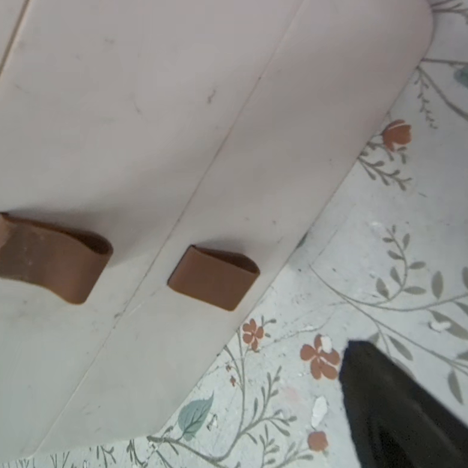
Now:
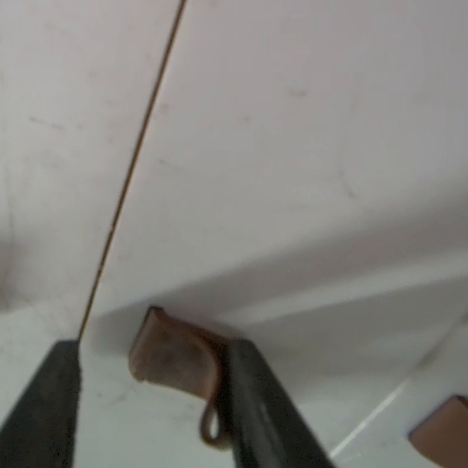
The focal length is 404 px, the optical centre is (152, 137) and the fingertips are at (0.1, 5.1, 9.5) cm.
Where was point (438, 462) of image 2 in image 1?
[182, 292]
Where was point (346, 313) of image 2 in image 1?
[132, 202]
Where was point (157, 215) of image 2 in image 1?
[11, 132]
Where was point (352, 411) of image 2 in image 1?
[139, 271]
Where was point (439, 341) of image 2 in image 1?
[183, 209]
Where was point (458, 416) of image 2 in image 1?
[193, 257]
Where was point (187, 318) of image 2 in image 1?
[28, 216]
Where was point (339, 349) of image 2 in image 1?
[131, 224]
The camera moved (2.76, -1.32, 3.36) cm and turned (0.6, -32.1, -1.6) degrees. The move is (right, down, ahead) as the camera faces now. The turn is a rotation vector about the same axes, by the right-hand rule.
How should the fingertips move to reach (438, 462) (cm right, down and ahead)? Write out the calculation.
Match in image 1: (182, 292)
Lens distortion: small
With the camera's turn undone = (182, 292) rotated by (-0.6, 32.1, 1.6) degrees = (444, 339)
Parallax in y = 339 − 462 = -123 px
Pixels from centre = 339 − 137 = 202 px
Depth = (focal length × move down − pixels from centre × move ahead) ÷ parallax = (404 × (-1.32) − 202 × 3.36) ÷ (-123) = (-533.28 − 678.72) ÷ (-123) = -1212 ÷ (-123) = 9.9 cm
Right of the camera ≈ 7.0 cm
Down from the camera ≈ 7.4 cm
Offset = (right, down, depth) − fingertips = (7.0, 7.4, 9.9) − (0.1, 5.1, 9.5) = (6.9, 2.3, 0.4) cm
Between the fingers? no
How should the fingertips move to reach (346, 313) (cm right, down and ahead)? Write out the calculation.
Match in image 1: (132, 202)
Lens distortion: small
With the camera's turn undone = (132, 202) rotated by (-0.6, 32.1, 1.6) degrees = (376, 219)
Parallax in y = 219 − 313 = -94 px
Pixels from centre = 219 − 137 = 82 px
Depth = (focal length × move down − pixels from centre × move ahead) ÷ parallax = (404 × (-1.32) − 82 × 3.36) ÷ (-94) = (-533.28 − 275.52) ÷ (-94) = -808.8 ÷ (-94) = 8.6 cm
Right of the camera ≈ 4.1 cm
Down from the camera ≈ 3.5 cm
Offset = (right, down, depth) − fingertips = (4.1, 3.5, 8.6) − (0.1, 5.1, 9.5) = (4.0, -1.6, -0.9) cm
Between the fingers? no
